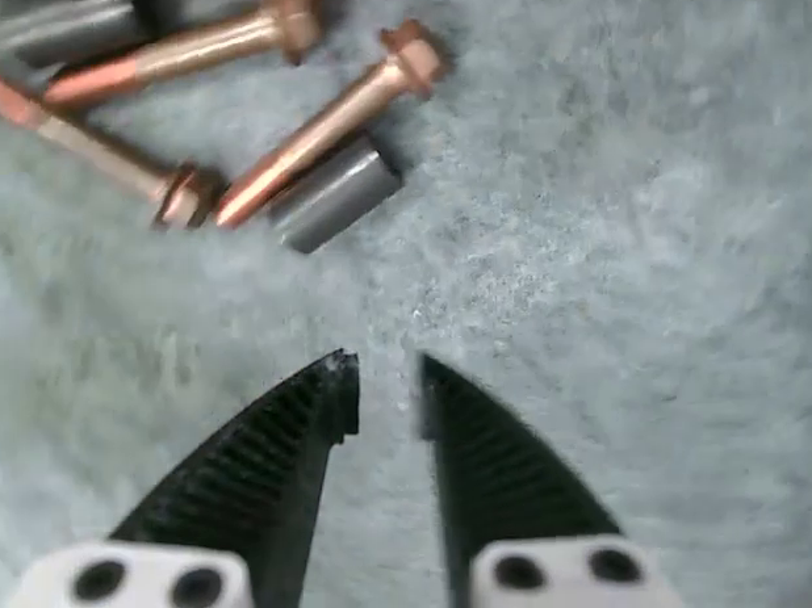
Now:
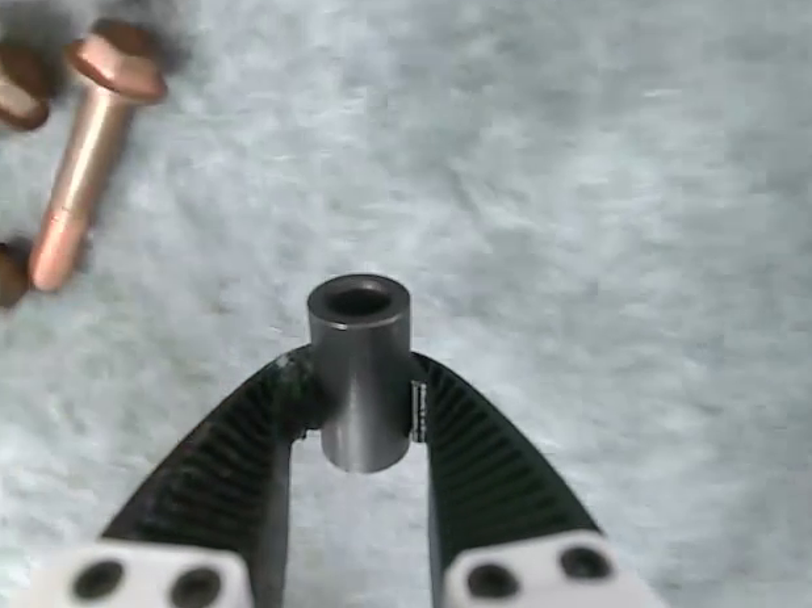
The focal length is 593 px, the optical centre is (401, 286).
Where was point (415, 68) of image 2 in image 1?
[647, 96]
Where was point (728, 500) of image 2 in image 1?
[783, 579]
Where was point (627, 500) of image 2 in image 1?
[691, 563]
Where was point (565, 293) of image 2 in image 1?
[705, 337]
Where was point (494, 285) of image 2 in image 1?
[643, 315]
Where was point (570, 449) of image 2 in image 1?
[656, 498]
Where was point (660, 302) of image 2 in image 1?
[786, 364]
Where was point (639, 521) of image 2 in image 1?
[694, 588]
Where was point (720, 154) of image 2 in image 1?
out of view
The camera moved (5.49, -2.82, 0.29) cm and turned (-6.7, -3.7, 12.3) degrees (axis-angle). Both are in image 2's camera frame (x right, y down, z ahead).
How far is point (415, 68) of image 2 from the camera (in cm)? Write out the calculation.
Same point in image 1: (647, 96)
Lens distortion: small
Without the rotation = (647, 96) rotated by (6.7, 3.7, -12.3) degrees = (649, -48)
Shift in x = 649 − 415 = 234 px
Pixels from centre = 649 − 401 = 248 px
Depth = (focal length × move right − pixels from centre × move ahead) ÷ shift = (593 × 5.49 − 248 × 0.29) ÷ 234 = (3255.57 − 71.92) ÷ 234 = 3183.65 ÷ 234 = 13.6 cm
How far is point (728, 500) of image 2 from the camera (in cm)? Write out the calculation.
Same point in image 1: (783, 579)
Lens distortion: small
Without the rotation = (783, 579) rotated by (6.7, 3.7, -12.3) degrees = (869, 418)
Shift in x = 869 − 728 = 141 px
Pixels from centre = 869 − 401 = 468 px
Depth = (focal length × move right − pixels from centre × move ahead) ÷ shift = (593 × 5.49 − 468 × 0.29) ÷ 141 = (3255.57 − 135.72) ÷ 141 = 3119.85 ÷ 141 = 22.1 cm
